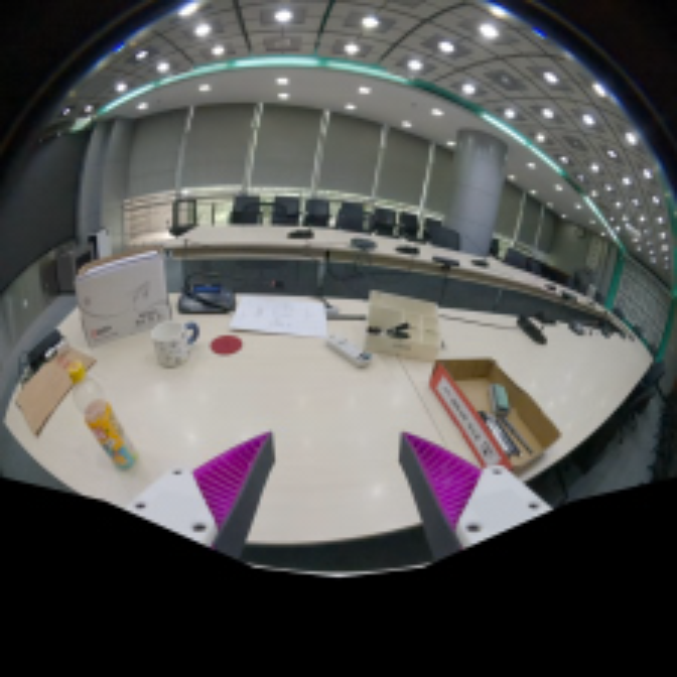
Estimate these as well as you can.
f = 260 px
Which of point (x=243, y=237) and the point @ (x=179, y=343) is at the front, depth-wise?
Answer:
It's the point @ (x=179, y=343).
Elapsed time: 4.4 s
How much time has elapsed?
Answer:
4.4 seconds
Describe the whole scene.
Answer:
A gripper with two purple-lined fingers points at a pale table holding a yellow-capped bottle, a patterned mug, a red disc, papers, a white remote-like object and several boxes. Behind it, long tables and dark chairs stretch across a large conference room. Tall window-like panels line the back wall, and many small round lights dot the ceiling.
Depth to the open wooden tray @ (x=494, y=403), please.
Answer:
Around 581 mm.
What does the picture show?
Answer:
A fisheye view of a gripper with purple-lined fingers facing a pale table with a mug, a bottle, boxes and papers in a large conference room.
